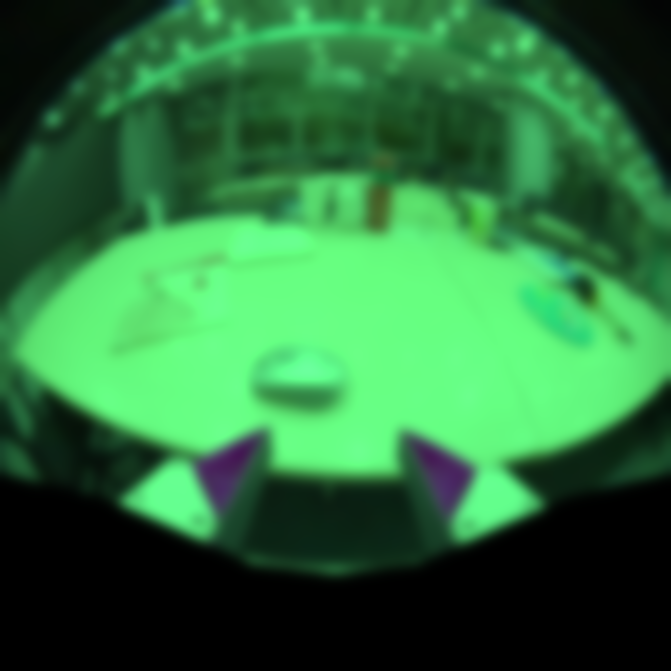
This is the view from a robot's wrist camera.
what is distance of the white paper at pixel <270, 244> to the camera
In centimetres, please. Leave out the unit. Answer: 56.9
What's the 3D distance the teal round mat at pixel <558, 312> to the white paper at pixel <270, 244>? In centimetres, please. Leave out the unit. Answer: 66.7
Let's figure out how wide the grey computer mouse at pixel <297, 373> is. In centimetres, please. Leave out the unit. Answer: 5.9
